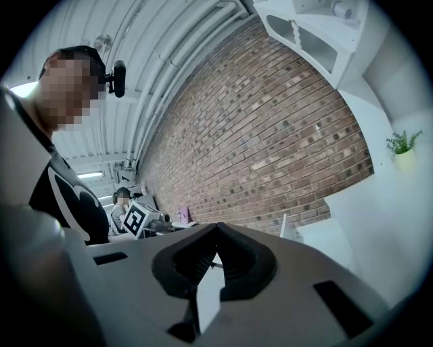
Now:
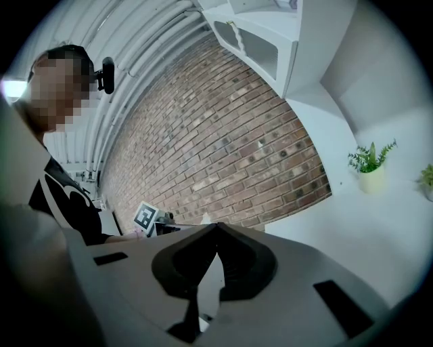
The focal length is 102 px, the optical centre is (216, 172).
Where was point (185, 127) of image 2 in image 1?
[243, 110]
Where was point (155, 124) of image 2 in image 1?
[206, 109]
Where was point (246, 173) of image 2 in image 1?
[306, 152]
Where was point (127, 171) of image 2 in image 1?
[174, 157]
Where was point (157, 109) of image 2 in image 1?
[207, 95]
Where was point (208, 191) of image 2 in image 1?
[268, 170]
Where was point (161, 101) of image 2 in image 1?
[211, 87]
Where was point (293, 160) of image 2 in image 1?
[344, 143]
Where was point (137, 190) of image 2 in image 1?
[186, 173]
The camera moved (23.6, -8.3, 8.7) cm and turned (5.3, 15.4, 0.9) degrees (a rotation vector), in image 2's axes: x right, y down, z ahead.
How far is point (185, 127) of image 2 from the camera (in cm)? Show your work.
In image 1: (243, 110)
Lens distortion: too large to triangulate
Estimated depth: about 73.3 cm
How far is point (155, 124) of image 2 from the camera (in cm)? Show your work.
In image 1: (206, 109)
Lens distortion: too large to triangulate
Estimated depth: about 87.1 cm
